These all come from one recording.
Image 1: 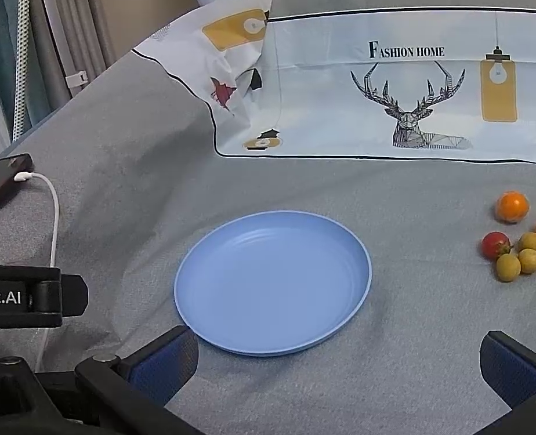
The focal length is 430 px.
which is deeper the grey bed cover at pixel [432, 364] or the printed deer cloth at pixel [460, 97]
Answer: printed deer cloth
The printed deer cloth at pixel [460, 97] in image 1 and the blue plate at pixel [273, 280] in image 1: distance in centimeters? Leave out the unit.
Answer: 45.4
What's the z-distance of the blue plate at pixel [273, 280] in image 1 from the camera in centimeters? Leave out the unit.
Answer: 43.8
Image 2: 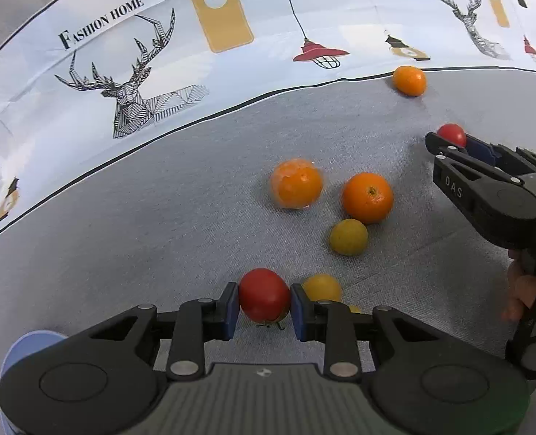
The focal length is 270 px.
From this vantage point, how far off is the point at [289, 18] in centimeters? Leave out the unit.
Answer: 30.2
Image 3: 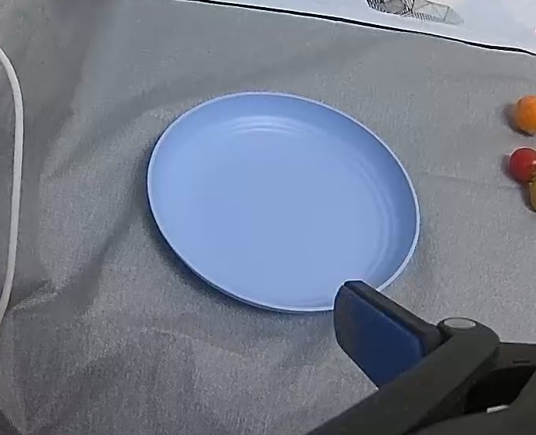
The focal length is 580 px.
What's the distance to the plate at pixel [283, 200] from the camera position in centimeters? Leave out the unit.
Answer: 42.2
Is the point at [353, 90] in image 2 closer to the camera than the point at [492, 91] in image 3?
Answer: Yes
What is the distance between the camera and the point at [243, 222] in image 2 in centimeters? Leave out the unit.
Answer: 20.5
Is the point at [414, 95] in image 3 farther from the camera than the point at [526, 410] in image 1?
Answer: Yes
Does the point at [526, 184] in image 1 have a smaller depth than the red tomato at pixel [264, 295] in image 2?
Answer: No
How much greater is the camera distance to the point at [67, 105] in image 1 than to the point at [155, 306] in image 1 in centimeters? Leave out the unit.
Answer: 7.3
